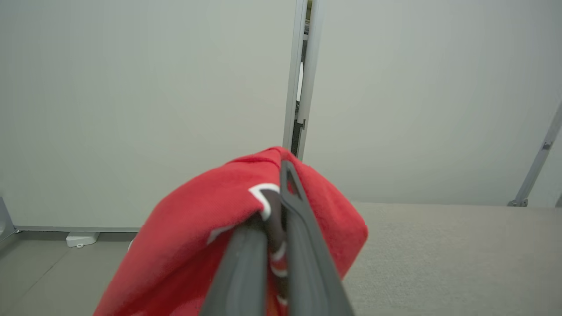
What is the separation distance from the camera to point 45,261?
676mm

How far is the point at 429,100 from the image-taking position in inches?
28.51

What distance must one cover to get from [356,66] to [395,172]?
16.95 inches

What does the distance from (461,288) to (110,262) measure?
94.5 cm

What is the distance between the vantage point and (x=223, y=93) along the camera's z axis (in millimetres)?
643

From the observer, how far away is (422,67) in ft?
2.230

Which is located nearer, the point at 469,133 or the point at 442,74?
the point at 442,74

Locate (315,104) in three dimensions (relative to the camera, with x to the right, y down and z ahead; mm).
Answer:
(116, -170, 689)

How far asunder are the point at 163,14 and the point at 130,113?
0.294 m

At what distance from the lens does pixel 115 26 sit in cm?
54.5

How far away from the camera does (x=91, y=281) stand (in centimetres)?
63.6

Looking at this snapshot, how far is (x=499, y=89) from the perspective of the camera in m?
0.736

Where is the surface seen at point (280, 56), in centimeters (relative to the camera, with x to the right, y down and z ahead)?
(0.5, -29.3, 62.5)

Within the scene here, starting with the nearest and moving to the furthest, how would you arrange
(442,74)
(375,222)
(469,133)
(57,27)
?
1. (375,222)
2. (57,27)
3. (442,74)
4. (469,133)

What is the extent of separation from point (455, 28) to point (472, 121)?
0.346 meters

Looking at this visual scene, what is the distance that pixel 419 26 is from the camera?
63.2 centimetres

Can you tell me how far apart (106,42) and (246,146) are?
18.60 inches

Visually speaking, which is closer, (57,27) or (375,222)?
(375,222)

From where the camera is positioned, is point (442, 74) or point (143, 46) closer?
point (143, 46)

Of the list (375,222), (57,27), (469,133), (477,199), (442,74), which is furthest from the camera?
(477,199)

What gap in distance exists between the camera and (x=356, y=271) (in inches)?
12.45

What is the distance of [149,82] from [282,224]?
0.690 meters

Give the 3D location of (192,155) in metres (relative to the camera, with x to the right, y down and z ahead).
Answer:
(-0.283, -0.006, 0.698)
